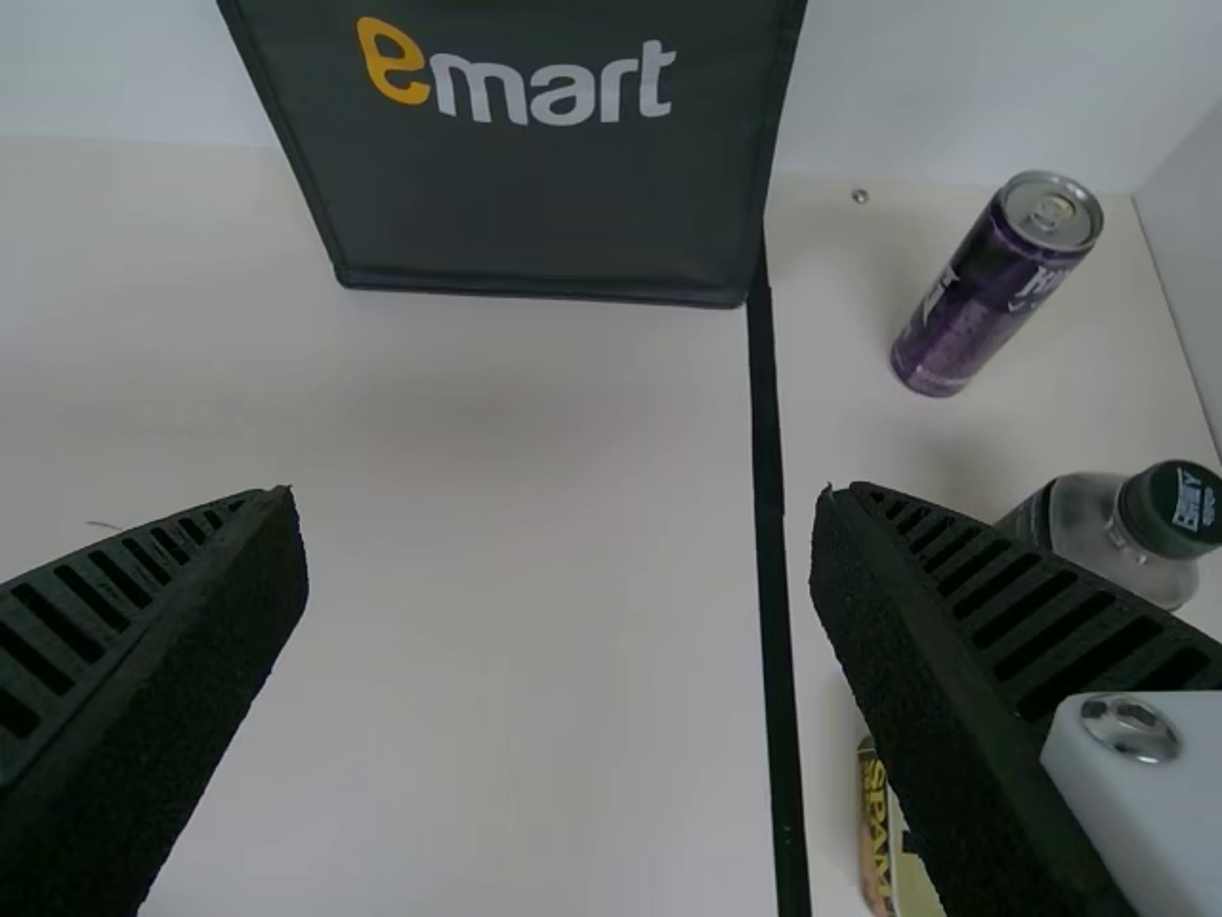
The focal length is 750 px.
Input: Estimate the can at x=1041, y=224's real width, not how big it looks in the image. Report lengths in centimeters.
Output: ~5.4 cm
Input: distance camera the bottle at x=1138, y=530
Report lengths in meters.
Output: ~0.315 m
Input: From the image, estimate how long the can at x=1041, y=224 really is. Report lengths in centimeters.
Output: ~15.3 cm
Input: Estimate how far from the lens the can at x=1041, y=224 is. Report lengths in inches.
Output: ~15.2 in
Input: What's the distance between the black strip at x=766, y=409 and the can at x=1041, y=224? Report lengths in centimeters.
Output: ~19.1 cm
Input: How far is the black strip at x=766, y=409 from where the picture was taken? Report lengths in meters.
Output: ~0.505 m
